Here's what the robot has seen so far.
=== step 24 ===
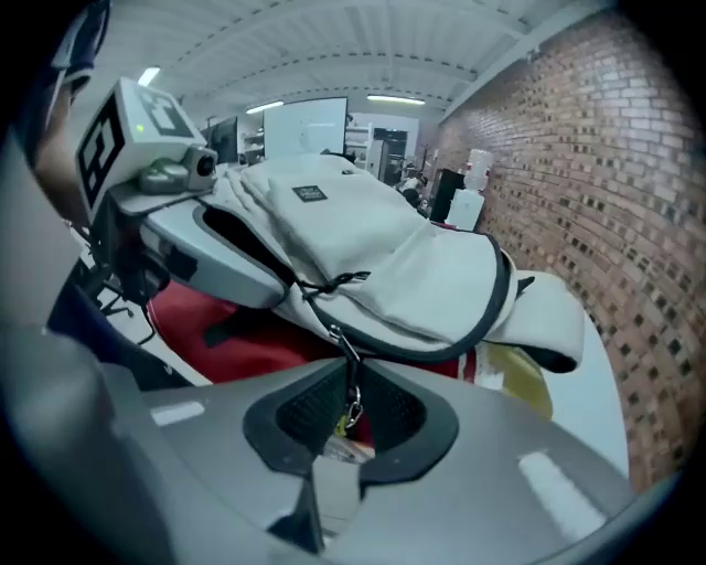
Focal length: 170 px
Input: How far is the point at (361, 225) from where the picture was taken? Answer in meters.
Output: roughly 0.21m
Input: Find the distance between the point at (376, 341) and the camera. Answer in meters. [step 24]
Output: roughly 0.13m
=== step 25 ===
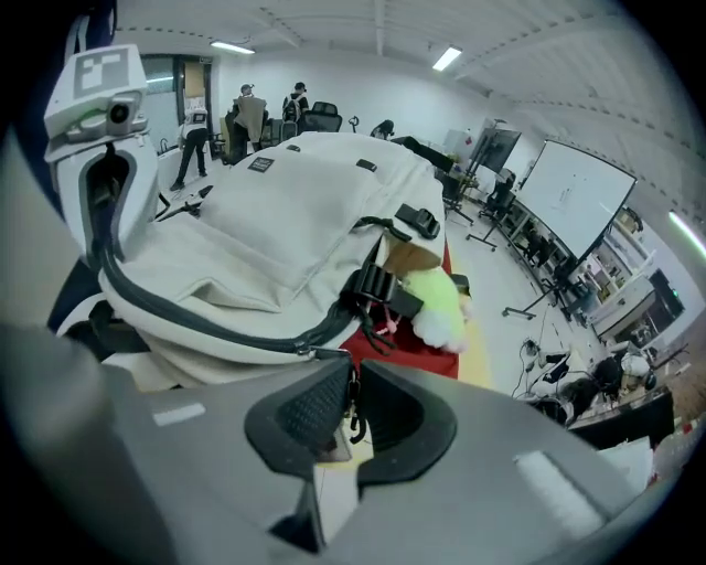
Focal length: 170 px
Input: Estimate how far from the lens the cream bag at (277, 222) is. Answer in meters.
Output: roughly 0.17m
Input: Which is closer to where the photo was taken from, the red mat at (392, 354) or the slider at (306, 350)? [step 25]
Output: the slider
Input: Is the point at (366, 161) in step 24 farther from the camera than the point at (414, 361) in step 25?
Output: yep
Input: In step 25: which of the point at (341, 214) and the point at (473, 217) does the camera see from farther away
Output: the point at (473, 217)
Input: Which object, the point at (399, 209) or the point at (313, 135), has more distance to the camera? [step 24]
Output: the point at (313, 135)
